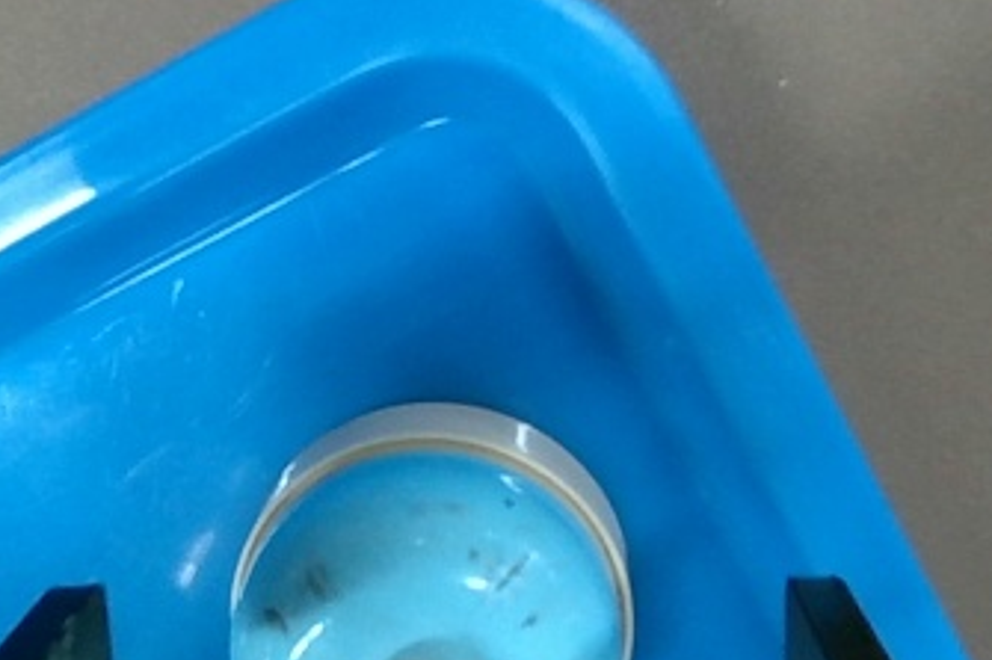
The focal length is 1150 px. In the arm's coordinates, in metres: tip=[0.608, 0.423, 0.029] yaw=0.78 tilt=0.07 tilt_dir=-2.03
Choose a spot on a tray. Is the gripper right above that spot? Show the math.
Tray: pixel (427, 182)
Where the gripper would land: (446, 602)
Error right in the picture ≈ -0.006 m
Error up in the picture ≈ 0.057 m
Picture right, in the arm's axes = (cos(yaw), sin(yaw)) = (cos(0.78), sin(0.78)) = (0.711, 0.703)
Picture up, in the arm's axes = (-sin(yaw), cos(yaw)) = (-0.703, 0.711)
Move = error right × picture right + error up × picture up = -0.006 × (0.711, 0.703) + 0.057 × (-0.703, 0.711) = (-0.044, 0.036) m
Goal = tip + move = (0.608, 0.423) + (-0.044, 0.036) = (0.564, 0.459) m
Length of the move = √((-0.044)² + 0.036²) = 0.057 m
Lined up (within 0.02 m)? 0.057 ≥ 0.02, so no
